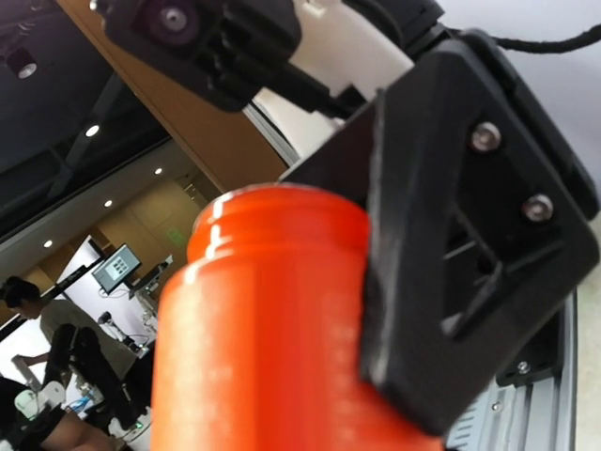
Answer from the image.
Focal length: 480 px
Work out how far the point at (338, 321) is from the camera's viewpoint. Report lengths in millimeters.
71 mm
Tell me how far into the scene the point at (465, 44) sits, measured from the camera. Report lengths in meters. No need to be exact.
0.11 m
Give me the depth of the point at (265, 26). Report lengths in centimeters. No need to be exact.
12 cm
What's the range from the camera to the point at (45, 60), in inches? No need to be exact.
126 in
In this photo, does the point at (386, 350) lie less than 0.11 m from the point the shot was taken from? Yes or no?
yes
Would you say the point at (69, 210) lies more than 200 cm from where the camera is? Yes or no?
yes
